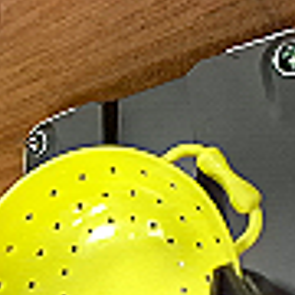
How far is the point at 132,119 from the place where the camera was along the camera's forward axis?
634 millimetres

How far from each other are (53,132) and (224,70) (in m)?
0.404

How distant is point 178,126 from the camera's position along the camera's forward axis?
546mm

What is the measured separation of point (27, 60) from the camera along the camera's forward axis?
1.168 meters

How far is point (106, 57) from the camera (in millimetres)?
974

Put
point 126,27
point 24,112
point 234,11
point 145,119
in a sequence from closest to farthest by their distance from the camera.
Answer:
point 145,119, point 234,11, point 126,27, point 24,112

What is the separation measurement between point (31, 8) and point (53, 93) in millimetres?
369

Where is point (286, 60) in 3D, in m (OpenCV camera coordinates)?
(0.203, -0.128, 0.409)

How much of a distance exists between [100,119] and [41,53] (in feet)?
2.132

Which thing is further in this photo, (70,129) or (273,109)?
(70,129)

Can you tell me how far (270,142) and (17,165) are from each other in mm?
980

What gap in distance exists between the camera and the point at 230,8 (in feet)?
2.503

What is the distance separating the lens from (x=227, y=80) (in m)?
0.463

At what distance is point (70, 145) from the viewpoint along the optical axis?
65.2 cm

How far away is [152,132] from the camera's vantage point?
0.588 metres

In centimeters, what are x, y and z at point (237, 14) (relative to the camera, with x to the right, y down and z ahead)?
(23.6, -34.9, 75.0)

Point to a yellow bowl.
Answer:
[96, 241]

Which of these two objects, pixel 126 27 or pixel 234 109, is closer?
pixel 234 109
